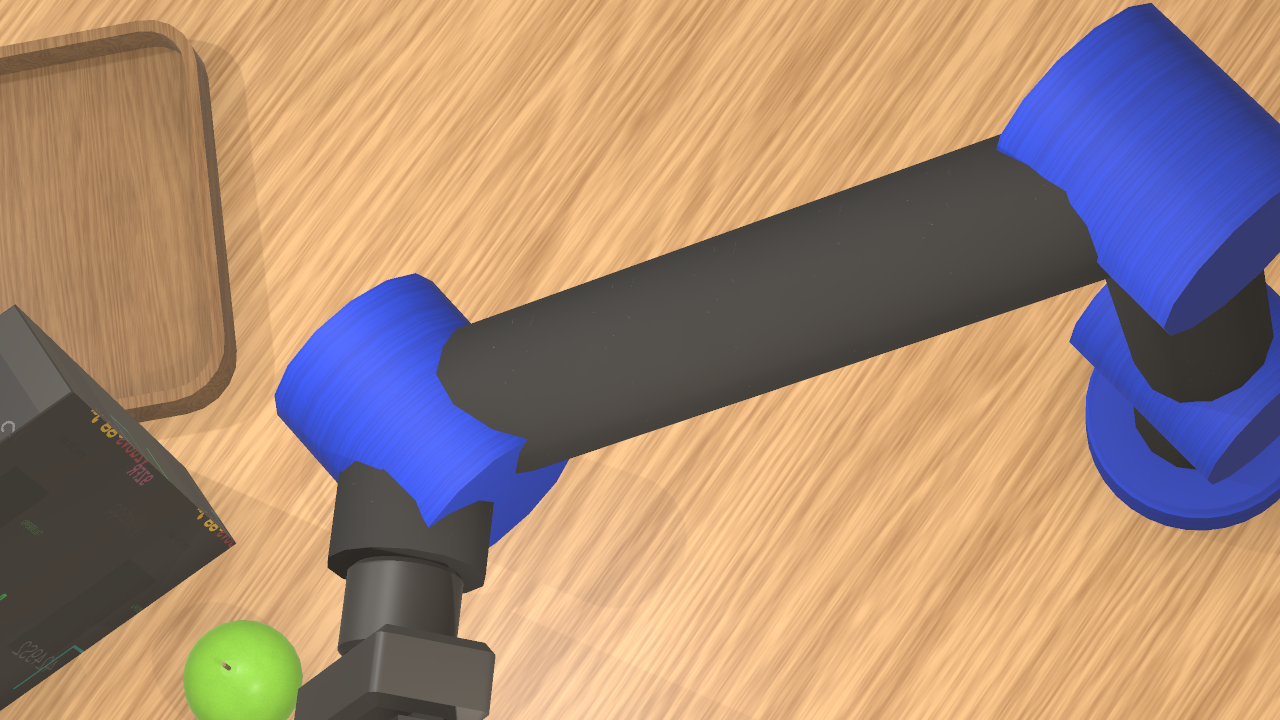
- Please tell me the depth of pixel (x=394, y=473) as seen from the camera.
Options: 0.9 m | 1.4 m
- 1.4 m
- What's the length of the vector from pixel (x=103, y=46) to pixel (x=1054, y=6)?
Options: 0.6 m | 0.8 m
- 0.6 m
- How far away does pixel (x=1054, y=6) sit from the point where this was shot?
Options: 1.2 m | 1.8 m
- 1.8 m
